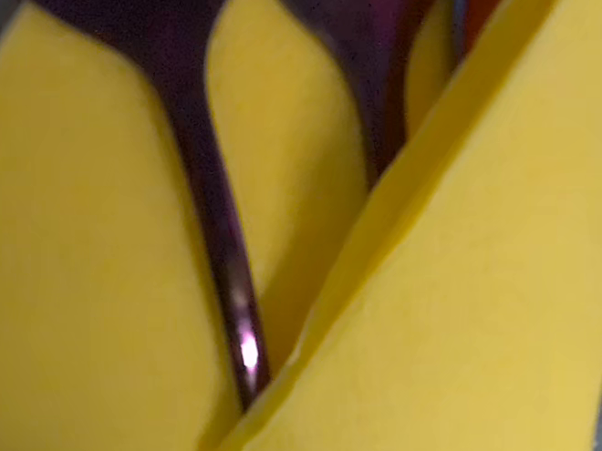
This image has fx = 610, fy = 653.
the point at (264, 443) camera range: 7.3 cm
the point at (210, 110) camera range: 6.5 cm
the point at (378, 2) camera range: 7.2 cm
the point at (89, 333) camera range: 6.2 cm
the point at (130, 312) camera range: 6.4 cm
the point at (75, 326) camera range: 6.2 cm
